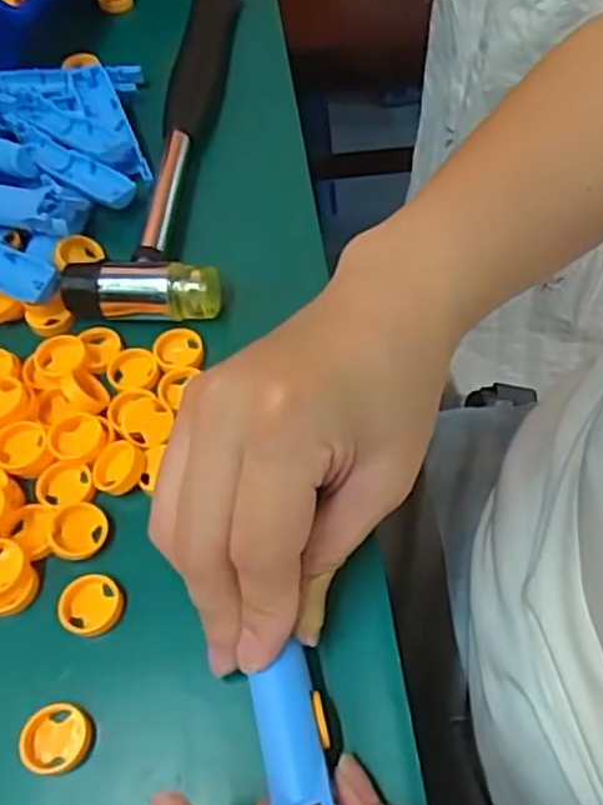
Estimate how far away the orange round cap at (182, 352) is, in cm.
30.7
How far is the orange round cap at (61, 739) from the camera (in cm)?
23.2
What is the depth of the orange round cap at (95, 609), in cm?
25.3
